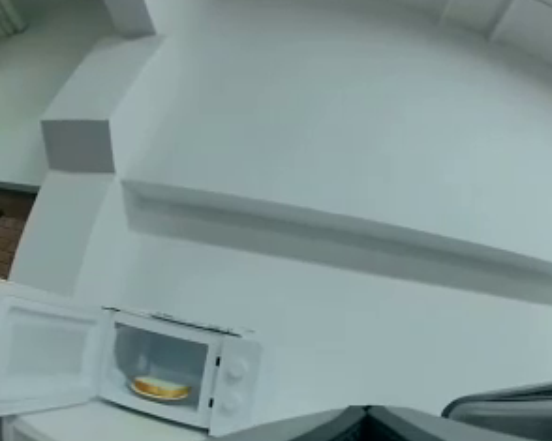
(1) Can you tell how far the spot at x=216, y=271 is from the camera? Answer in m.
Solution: 1.125 m
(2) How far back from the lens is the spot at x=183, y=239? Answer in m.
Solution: 1.199 m
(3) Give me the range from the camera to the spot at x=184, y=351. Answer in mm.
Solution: 937 mm
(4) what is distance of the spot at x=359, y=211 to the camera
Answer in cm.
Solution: 98.5 cm
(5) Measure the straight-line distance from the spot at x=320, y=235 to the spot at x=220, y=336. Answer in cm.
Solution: 59.0 cm
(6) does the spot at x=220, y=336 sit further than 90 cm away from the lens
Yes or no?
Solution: No
